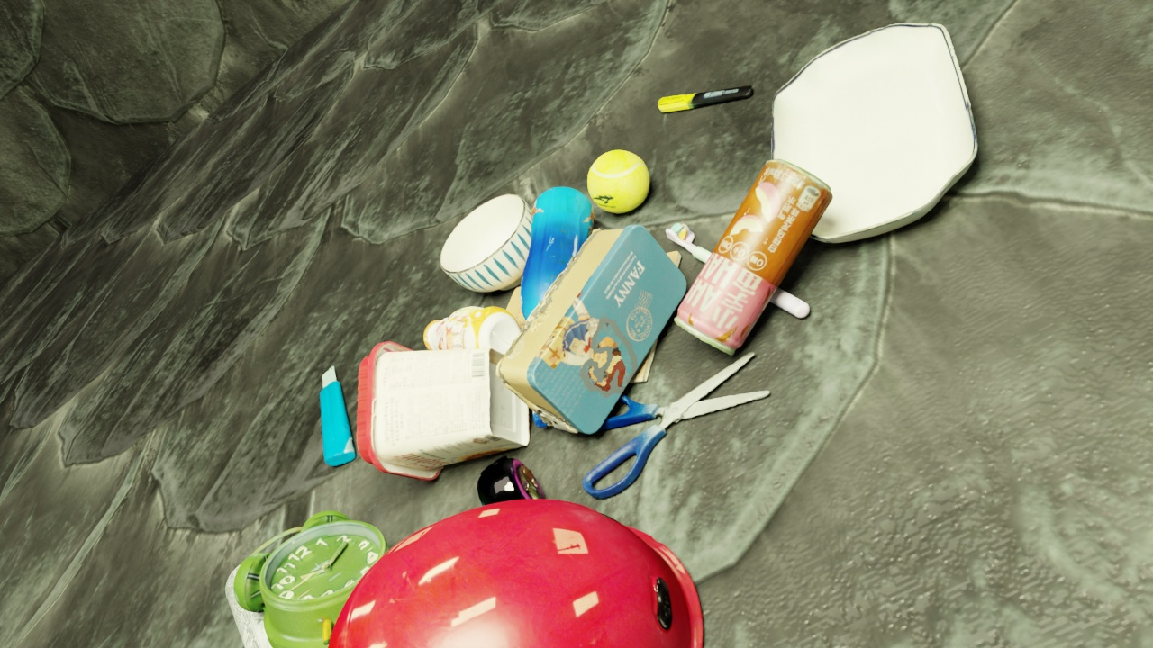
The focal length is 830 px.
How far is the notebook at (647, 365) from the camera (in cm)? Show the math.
Endpoints: (506, 308), (681, 254)
Real span ≈ 17.5 cm
Span in pixels = √((681 − 506)² + (308 − 254)²) = 183 px
Distance = focal length × real span / span in pixels = 830 × 17.5 / 183 = 79.4 cm
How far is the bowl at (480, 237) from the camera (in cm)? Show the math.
Endpoints: (493, 198), (493, 292)
Real span ≈ 10.3 cm
Span in pixels = 292 − 198 = 94 px
Distance = focal length × real span / span in pixels = 830 × 10.3 / 94 = 90.9 cm
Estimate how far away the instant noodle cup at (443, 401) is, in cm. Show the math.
Endpoints: (356, 410), (528, 410)
Real span ≈ 15.2 cm
Span in pixels = 528 − 356 = 172 px
Distance = focal length × real span / span in pixels = 830 × 15.2 / 172 = 73.3 cm
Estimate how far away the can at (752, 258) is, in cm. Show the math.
Endpoints: (807, 171), (703, 342)
Real span ≈ 15.5 cm
Span in pixels = √((807 − 703)² + (342 − 171)²) = 200 px
Distance = focal length × real span / span in pixels = 830 × 15.5 / 200 = 64.3 cm
